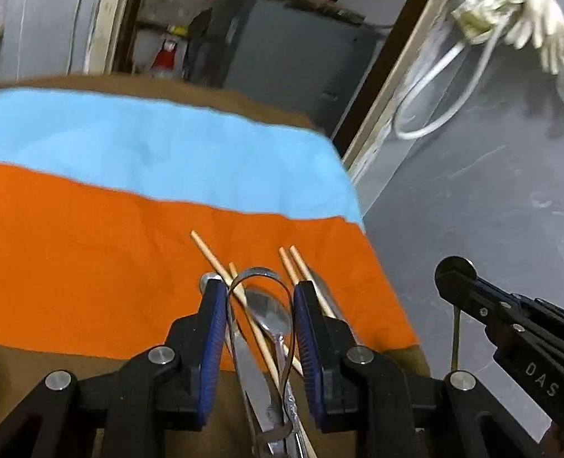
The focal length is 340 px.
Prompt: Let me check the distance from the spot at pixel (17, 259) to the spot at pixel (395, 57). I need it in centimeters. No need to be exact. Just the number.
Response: 91

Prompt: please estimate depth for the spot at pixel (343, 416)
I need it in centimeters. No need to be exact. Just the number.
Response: 7

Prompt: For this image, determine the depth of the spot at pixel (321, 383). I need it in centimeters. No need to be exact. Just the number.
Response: 7

